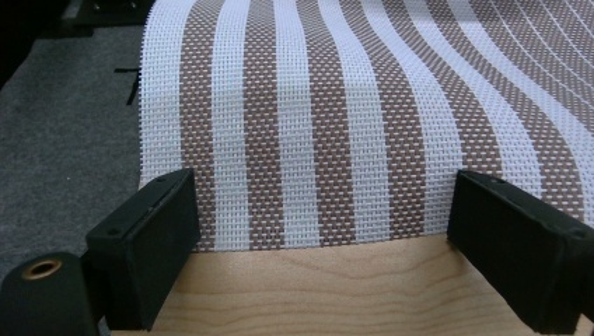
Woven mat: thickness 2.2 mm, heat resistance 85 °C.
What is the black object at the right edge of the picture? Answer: It is one of the gripper's fingers.
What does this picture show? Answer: A brown and white striped woven mat lies on a light wooden surface between two black gripper fingers, with dark grey carpet-like material to the left.
Which is further off, the surface at 465,128 or the surface at 493,207? Answer in a sentence. Answer: My answer is the surface at 465,128.
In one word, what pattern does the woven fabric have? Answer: Striped
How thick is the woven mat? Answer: 2.2 mm
Quick one: depth of the striped placemat at 315,126? No need to be exact. Tell me briefly. Answer: Estimated at 4 in.
Distance to the surface at 398,69 exceeds distance to the surface at 538,259 by how much? No need to be exact. Answer in a sentence. Answer: That's about 2 in.
